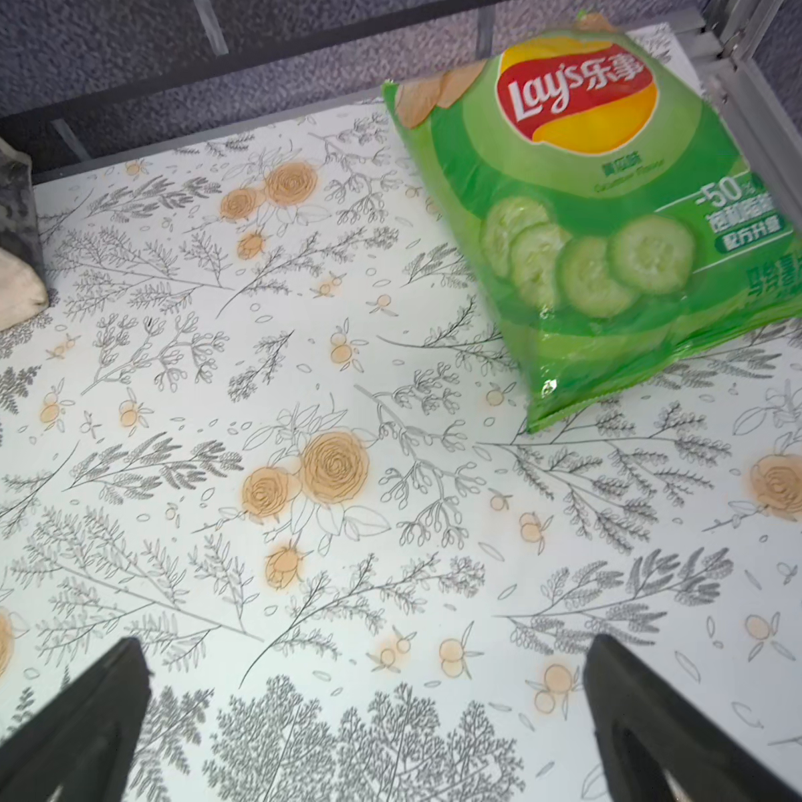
[INFO] hand move to the green crisp bag at <606, 230>: 113 mm right / 62 mm up / 160 mm forward
